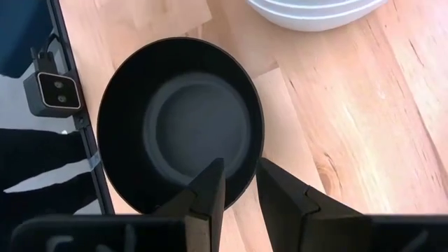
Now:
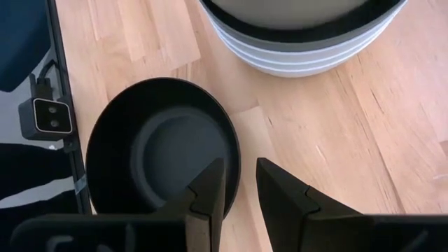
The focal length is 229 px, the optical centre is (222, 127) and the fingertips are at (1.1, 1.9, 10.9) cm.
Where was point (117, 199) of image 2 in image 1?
[133, 175]
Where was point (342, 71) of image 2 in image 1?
[374, 21]
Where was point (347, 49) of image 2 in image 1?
out of view
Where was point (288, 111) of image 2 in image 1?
[311, 71]
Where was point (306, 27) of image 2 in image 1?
out of view
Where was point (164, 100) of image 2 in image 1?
[174, 67]
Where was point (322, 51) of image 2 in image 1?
out of view
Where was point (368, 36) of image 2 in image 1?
out of view
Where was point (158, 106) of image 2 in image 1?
[167, 73]
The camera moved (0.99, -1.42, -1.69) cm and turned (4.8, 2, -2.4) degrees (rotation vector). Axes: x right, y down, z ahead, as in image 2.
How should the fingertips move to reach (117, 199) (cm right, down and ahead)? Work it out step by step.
Same point in image 1: (133, 175)
Lens distortion: small
With the camera's turn undone = (133, 175) rotated by (-4.8, -2, 2.4) degrees = (119, 192)
Shift in y = 192 - 199 = -7 px, too small to triangulate
Depth by eye ≈ 23.9 cm
Right of the camera ≈ -11.1 cm
Down from the camera ≈ 7.6 cm
Offset = (right, down, depth) - fingertips = (-11.1, 7.6, 23.9) - (1.1, 1.9, 10.9) = (-12.2, 5.7, 13.0) cm
Between the fingers? no
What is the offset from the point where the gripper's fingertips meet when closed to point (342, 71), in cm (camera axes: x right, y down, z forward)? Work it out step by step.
Same point in image 1: (374, 21)
Lens distortion: small
With the camera's turn undone = (374, 21) rotated by (-4.8, -2, 2.4) degrees = (362, 51)
Shift in x = 362 - 342 = 20 px
Pixels from centre = 362 - 222 = 140 px
Depth = (focal length * move right - pixels from centre * move ahead) / shift = (229 * 0.99 - 140 * (-1.69)) / 20 = (226.71 - (-236.6)) / 20 = 463.31 / 20 = 23.2 cm
Right of the camera ≈ 12.3 cm
Down from the camera ≈ -5.8 cm
Offset = (right, down, depth) - fingertips = (12.3, -5.8, 23.2) - (1.1, 1.9, 10.9) = (11.2, -7.7, 12.3) cm
Between the fingers? no
